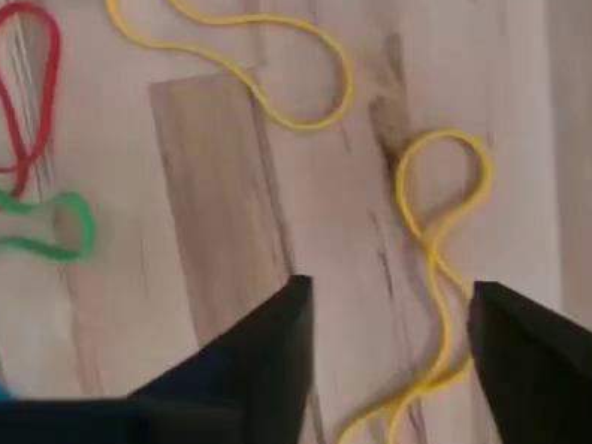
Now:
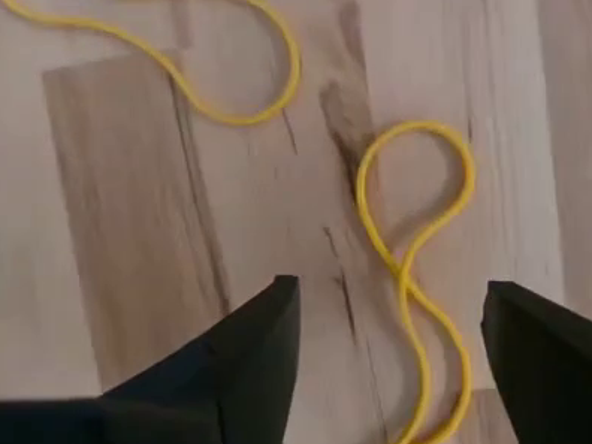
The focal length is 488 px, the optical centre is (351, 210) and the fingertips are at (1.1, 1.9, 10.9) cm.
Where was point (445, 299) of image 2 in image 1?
[464, 270]
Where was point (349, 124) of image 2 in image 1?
[391, 130]
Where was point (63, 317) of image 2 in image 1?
[166, 277]
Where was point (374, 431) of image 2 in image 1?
[404, 369]
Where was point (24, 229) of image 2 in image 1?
[136, 207]
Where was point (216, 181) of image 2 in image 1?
[285, 174]
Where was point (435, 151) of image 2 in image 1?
[460, 154]
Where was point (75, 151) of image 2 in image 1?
[175, 149]
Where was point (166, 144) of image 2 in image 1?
[246, 144]
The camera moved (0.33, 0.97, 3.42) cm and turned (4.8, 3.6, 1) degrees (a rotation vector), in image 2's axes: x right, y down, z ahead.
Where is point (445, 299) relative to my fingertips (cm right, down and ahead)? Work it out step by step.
Match in image 1: (464, 270)
Lens distortion: small
Corrected for the turn = (464, 270) rotated by (-4.8, -3.6, -1) degrees = (435, 309)
Disparity in x = 435 − 445 = -10 px
Pixels from centre = 435 − 351 = 84 px
Depth = (focal length × move right − pixels from centre × move ahead) ÷ disparity = (488 × 0.33 − 84 × 3.42) ÷ (-10) = (161.04 − 287.28) ÷ (-10) = -126.24 ÷ (-10) = 12.6 cm
Right of the camera = (x − centre x) × depth ÷ focal length = (445 − 351) × 12.6 ÷ 488 = 2.4 cm
Down from the camera = (y − centre y) × depth ÷ focal length = (299 − 210) × 12.6 ÷ 488 = 2.3 cm
From the fingertips = (right, down, depth) − fingertips = (2.4, 2.3, 12.6) − (1.1, 1.9, 10.9) = (1.3, 0.4, 1.7) cm
Is that point where the fingertips would close? maybe
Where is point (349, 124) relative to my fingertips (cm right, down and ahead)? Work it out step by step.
Match in image 1: (391, 130)
Lens distortion: small
Corrected for the turn = (391, 130) rotated by (-4.8, -3.6, -1) degrees = (359, 171)
Disparity in y = 171 − 124 = 47 px
Pixels from centre = 171 − 210 = -39 px
Depth = (focal length × move down − pixels from centre × move ahead) ÷ disparity = (488 × 0.97 − (-39) × 3.42) ÷ 47 = (473.36 − (-133.38)) ÷ 47 = 606.74 ÷ 47 = 12.9 cm
Right of the camera = (x − centre x) × depth ÷ focal length = (349 − 351) × 12.9 ÷ 488 = -0.1 cm
Down from the camera = (y − centre y) × depth ÷ focal length = (124 − 210) × 12.9 ÷ 488 = -2.3 cm
From the fingertips = (right, down, depth) − fingertips = (-0.1, -2.3, 12.9) − (1.1, 1.9, 10.9) = (-1.2, -4.2, 2.0) cm
Is that point where the fingertips would close? no
